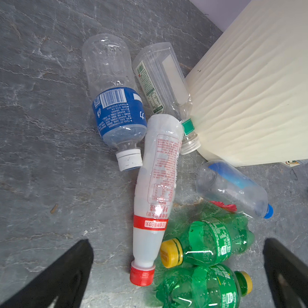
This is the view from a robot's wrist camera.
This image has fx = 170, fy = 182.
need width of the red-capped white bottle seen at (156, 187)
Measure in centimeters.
about 5.1cm
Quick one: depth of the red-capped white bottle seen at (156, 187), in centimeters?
about 22.0cm
